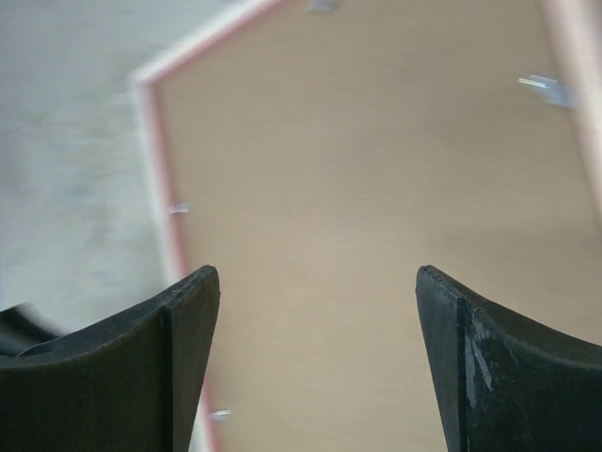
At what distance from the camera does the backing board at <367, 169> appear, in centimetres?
27.4 centimetres.
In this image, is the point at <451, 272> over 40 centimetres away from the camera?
No
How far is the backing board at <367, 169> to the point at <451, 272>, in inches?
About 3.4 inches apart.
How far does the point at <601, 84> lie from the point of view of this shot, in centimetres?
That's 19.8 centimetres.
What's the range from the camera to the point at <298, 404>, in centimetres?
It's roughly 30.6 centimetres from the lens.
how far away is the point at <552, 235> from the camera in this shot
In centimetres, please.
The depth is 20.9 centimetres.
